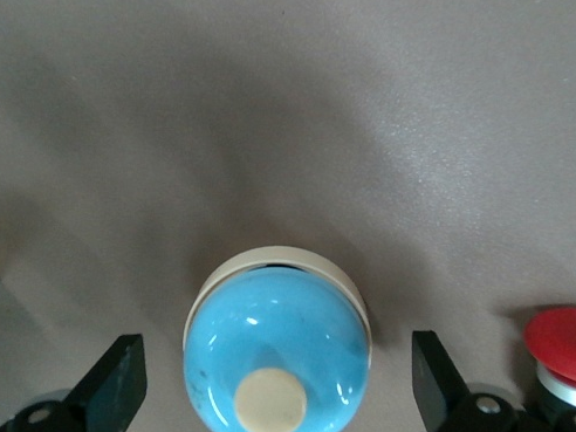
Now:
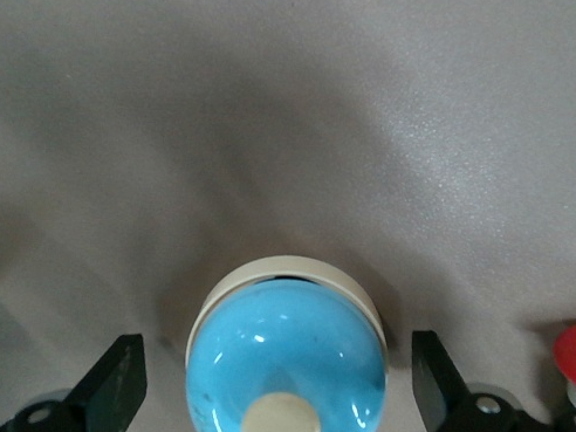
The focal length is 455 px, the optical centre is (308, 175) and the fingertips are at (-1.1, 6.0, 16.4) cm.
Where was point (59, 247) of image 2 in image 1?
[65, 238]
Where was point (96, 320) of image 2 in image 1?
[100, 306]
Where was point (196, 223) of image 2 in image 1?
[193, 215]
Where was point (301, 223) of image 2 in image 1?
[291, 215]
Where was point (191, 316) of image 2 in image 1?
[189, 302]
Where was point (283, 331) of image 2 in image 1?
[274, 314]
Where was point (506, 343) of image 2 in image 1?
[482, 328]
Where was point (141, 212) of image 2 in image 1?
[141, 205]
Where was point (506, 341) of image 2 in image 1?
[482, 325]
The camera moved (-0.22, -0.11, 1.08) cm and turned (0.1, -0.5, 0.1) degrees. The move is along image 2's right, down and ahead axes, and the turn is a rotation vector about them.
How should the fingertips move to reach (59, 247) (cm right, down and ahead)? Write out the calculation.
In image 1: (65, 238)
Lens distortion: small, but there's too little parallax to triangulate reliably
Depth by eye ≈ 14.6 cm
Right of the camera = (x - centre x) * depth / focal length = (59 - 308) * 14.6 / 455 = -8.0 cm
Down from the camera = (y - centre y) * depth / focal length = (247 - 175) * 14.6 / 455 = 2.3 cm
From the fingertips = (right, down, depth) - fingertips = (-8.0, 2.3, 14.6) - (-1.1, 6.0, 16.4) = (-6.9, -3.7, -1.8) cm
Between the fingers? no
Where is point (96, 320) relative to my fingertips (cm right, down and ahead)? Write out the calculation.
In image 1: (100, 306)
Lens distortion: small
Without the rotation = (100, 306) rotated by (-0.1, 0.5, -0.1) degrees = (105, 307)
Disparity in y = 307 - 320 = -13 px
Pixels from centre = 307 - 175 = 132 px
Depth = (focal length * move down - pixels from centre * move ahead) / disparity = (455 * (-0.11) - 132 * 1.08) / (-13) = (-50.05 - 142.56) / (-13) = -192.61 / (-13) = 14.8 cm
Right of the camera = (x - centre x) * depth / focal length = (96 - 308) * 14.8 / 455 = -6.9 cm
Down from the camera = (y - centre y) * depth / focal length = (320 - 175) * 14.8 / 455 = 4.7 cm
From the fingertips = (right, down, depth) - fingertips = (-6.9, 4.7, 14.8) - (-1.1, 6.0, 16.4) = (-5.8, -1.3, -1.6) cm
Between the fingers? no
